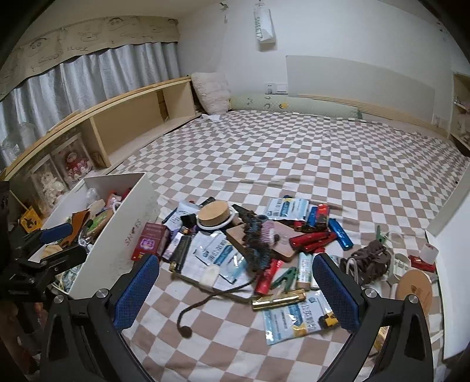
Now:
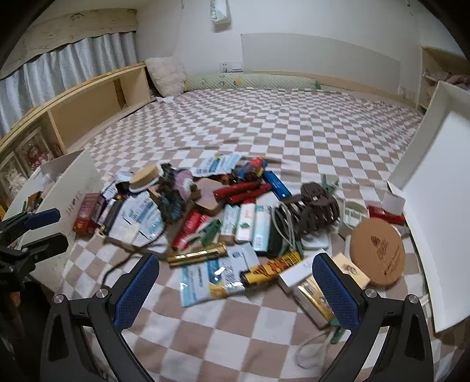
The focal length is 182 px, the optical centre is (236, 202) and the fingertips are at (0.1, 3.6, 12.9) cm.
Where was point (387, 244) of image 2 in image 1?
[421, 291]
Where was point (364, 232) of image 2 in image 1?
[407, 282]
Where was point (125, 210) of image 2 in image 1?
[198, 249]
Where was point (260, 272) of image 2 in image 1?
[335, 316]
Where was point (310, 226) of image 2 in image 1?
[371, 277]
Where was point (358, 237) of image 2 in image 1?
[402, 286]
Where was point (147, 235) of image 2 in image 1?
[229, 279]
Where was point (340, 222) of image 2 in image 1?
[390, 272]
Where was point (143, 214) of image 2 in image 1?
[221, 257]
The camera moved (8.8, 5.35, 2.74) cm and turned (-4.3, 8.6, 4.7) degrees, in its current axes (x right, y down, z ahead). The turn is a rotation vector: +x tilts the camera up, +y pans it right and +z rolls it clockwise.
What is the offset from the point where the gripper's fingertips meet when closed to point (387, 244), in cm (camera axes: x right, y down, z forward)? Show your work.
Match in image 1: (421, 291)
Lens distortion: too large to triangulate
Depth by eye ≈ 17.2 cm
Right of the camera ≈ 19.8 cm
Down from the camera ≈ 5.5 cm
Offset = (right, down, depth) - fingertips = (19.8, 5.5, 17.2) - (0.1, 3.6, 12.9) = (19.7, 1.9, 4.3) cm
Would closing now pinch that exact spot? no
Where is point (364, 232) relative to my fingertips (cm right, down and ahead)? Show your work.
Match in image 1: (407, 282)
Lens distortion: too large to triangulate
Depth by eye ≈ 18.9 cm
Right of the camera ≈ 16.4 cm
Down from the camera ≈ 3.8 cm
Offset = (right, down, depth) - fingertips = (16.4, 3.8, 18.9) - (0.1, 3.6, 12.9) = (16.3, 0.2, 6.0) cm
Would closing now pinch that exact spot? no
